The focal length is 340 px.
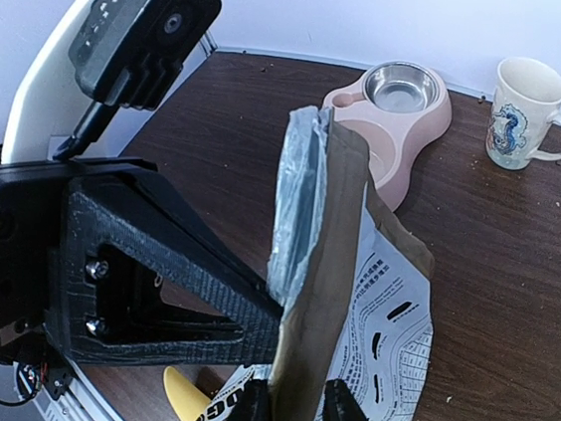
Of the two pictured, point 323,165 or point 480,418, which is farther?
point 480,418

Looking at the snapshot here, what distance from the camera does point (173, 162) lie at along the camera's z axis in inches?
23.34

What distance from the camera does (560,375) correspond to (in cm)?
25.6

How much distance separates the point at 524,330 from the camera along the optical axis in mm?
298

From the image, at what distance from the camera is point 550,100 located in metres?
0.31

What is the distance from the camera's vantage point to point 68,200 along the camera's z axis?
8.5cm

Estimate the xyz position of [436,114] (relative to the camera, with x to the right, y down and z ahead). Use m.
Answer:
(0.223, -0.138, 0.437)

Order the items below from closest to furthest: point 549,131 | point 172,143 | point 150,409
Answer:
point 150,409
point 549,131
point 172,143

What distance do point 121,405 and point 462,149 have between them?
61.2 centimetres

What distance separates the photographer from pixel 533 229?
0.35 metres

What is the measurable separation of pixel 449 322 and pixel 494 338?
2.34 inches

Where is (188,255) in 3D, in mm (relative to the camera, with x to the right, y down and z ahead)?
(-26, 13, 94)

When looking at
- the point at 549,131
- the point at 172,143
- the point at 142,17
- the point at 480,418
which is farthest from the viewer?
the point at 172,143

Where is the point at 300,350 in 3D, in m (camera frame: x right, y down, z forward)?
(0.006, 0.042, 0.095)

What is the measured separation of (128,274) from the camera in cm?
10.8

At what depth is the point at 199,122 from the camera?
63.1 centimetres

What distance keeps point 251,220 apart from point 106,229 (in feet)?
1.28

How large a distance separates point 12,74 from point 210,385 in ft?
2.05

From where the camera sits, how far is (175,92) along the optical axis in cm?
72.1

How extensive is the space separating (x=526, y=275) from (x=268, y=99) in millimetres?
516

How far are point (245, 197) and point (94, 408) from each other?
40.0cm

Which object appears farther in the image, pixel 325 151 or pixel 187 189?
pixel 187 189

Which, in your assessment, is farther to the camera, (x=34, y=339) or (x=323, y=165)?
(x=34, y=339)
